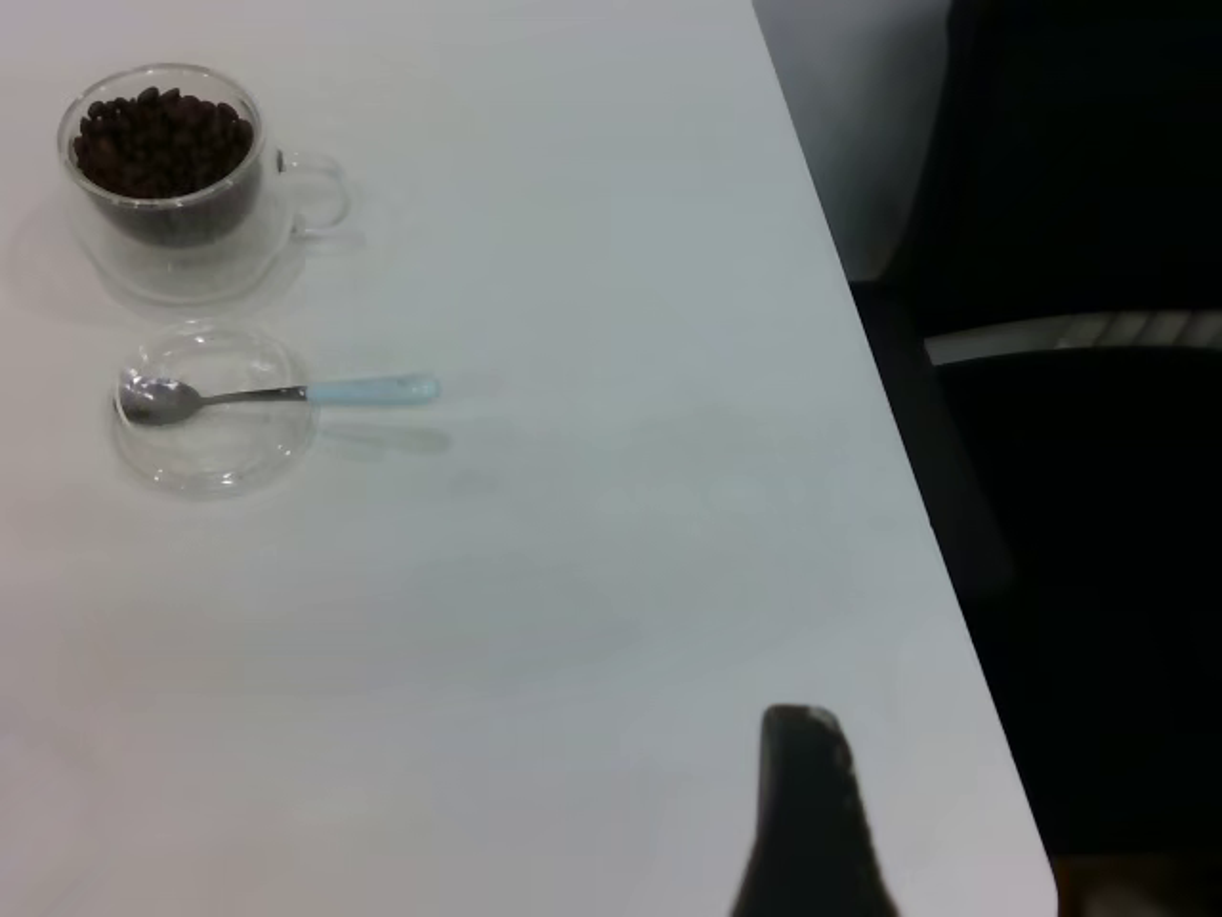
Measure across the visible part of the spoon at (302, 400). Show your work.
Actual size ≈ 13.8 cm
Edges: (119, 400), (432, 400)
Apparent size = 432 − 119 = 313 px
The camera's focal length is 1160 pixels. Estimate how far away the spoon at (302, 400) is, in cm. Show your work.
Depth = focal length × actual size / apparent size = 1160 × 13.8 / 313 = 51.1 cm
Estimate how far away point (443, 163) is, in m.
0.624
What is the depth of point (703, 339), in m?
0.582
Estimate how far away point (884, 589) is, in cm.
52.1
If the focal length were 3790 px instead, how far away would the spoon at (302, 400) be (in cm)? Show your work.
Depth = focal length × actual size / apparent size = 3790 × 13.8 / 313 = 167.1 cm
